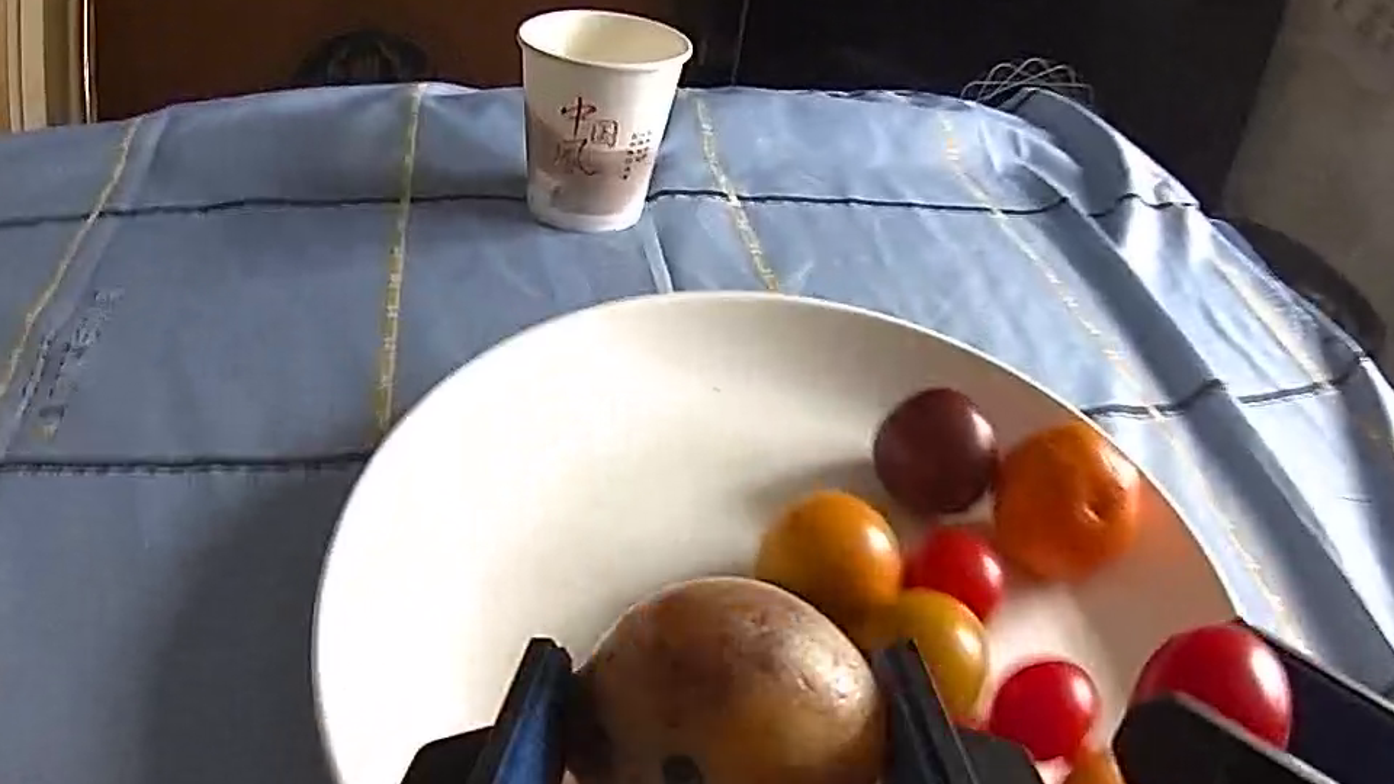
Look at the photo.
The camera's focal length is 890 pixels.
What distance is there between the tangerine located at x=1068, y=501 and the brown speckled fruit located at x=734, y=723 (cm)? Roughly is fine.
18 cm.

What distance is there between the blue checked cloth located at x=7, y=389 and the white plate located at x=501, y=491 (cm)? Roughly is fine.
21 cm.

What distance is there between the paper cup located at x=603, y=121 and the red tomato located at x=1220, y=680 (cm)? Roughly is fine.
30 cm.

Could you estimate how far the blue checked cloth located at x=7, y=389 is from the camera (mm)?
253 mm.

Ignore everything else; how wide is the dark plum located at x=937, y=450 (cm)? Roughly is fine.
4 cm.

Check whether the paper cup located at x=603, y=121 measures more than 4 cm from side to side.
Yep.

